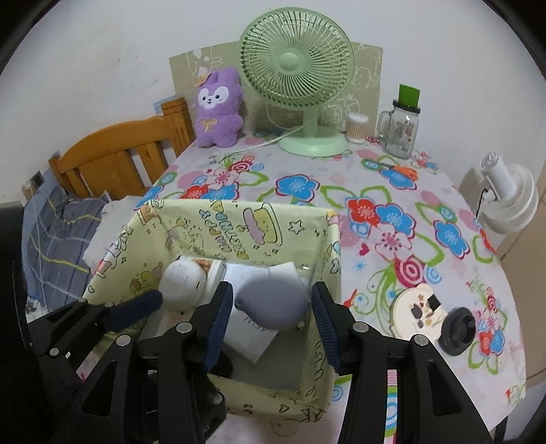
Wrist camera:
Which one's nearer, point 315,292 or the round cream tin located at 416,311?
Point 315,292.

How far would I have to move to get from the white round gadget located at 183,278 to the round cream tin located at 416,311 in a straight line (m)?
0.249 meters.

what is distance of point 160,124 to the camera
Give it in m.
0.523 meters.

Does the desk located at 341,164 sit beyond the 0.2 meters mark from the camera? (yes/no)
Yes.

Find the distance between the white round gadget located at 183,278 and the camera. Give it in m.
0.186 meters.

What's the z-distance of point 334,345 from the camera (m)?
0.073 meters.

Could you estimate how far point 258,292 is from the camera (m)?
0.120 meters.

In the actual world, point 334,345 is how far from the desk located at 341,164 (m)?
0.404 meters.

